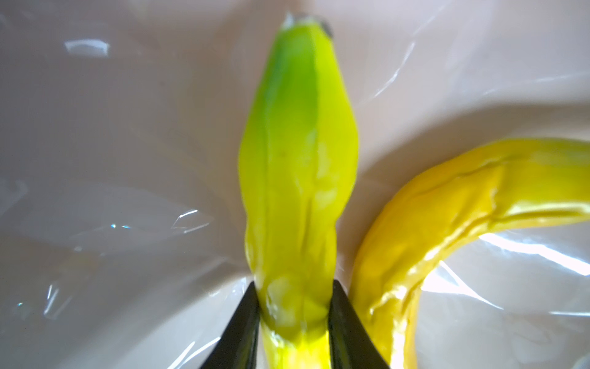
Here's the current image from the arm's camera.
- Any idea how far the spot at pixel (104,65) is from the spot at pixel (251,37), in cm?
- Around 4 cm, point to point.
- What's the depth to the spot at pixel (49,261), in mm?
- The spot at pixel (49,261) sits about 73 mm away.
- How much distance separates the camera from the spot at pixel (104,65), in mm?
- About 53 mm from the camera.
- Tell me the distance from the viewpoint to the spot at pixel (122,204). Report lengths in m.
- Somewhere near 0.07 m.
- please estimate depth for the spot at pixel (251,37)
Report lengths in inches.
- Looks like 2 in.
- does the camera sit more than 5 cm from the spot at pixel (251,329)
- Yep.
